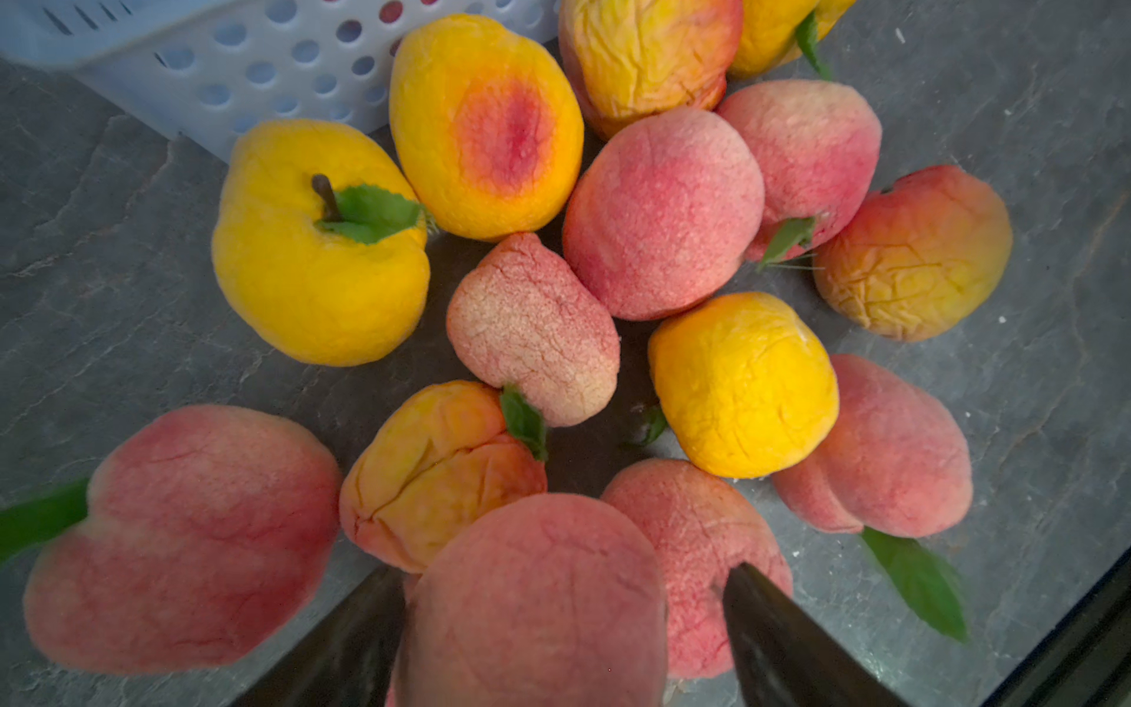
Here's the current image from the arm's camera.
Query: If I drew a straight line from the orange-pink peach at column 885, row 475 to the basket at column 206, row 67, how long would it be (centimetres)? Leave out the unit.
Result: 24.1
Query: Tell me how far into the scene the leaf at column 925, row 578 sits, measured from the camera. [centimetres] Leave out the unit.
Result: 13.9
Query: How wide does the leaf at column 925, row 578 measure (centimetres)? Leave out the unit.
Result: 2.0
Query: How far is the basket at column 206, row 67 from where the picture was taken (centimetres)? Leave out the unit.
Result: 10.7
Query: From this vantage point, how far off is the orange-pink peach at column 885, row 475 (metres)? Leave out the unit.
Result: 0.140
